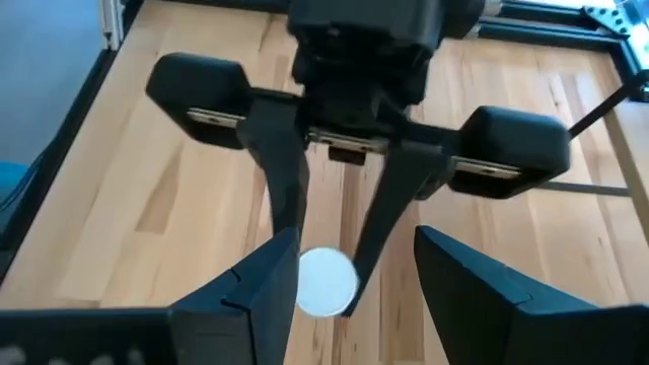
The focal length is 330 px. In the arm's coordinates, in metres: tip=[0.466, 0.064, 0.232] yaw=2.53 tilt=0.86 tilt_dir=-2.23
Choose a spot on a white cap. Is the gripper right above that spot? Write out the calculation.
White cap: at (328, 278)
Spot straight below the gripper: (354, 256)
Gap right in the picture ~ -0.010 m
Gap up in the picture ~ -0.008 m
Picture right, in the arm's axes = (cos(yaw), sin(yaw)) = (cos(2.53), sin(2.53)) = (-0.819, 0.574)
Picture up, in the arm's axes = (-sin(yaw), cos(yaw)) = (-0.574, -0.819)
Move = gap right * picture right + gap up * picture up = -0.010 * (-0.819, 0.574) + (-0.008) * (-0.574, -0.819) = (0.013, 0.001) m
Target = tip + move = (0.466, 0.064) + (0.013, 0.001) = (0.479, 0.065) m
Distance to move = sqrt(0.013**2 + 0.001**2) = 0.013 m
Lined up (within 0.02 m)? 0.013 < 0.02, so yes
